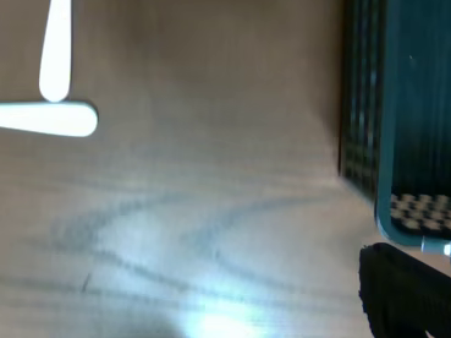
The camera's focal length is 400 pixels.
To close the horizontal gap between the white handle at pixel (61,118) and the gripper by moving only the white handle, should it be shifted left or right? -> Right
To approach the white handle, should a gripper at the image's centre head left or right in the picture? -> Left
